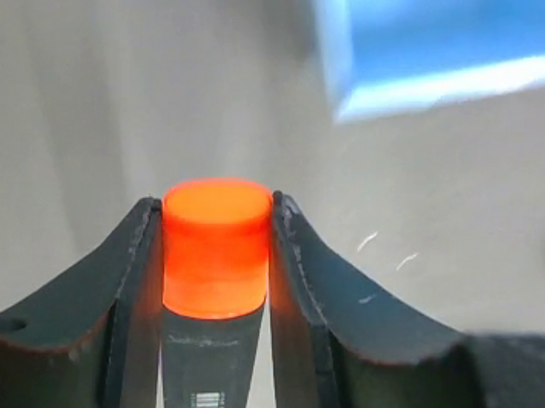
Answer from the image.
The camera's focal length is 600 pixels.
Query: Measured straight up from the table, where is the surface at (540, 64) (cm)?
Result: 7.4cm.
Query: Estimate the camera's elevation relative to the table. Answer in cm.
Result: 23.9cm.
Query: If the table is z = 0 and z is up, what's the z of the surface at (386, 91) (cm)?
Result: 7.4cm.
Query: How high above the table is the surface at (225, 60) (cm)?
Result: 0.0cm.
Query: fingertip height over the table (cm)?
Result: 10.0cm.
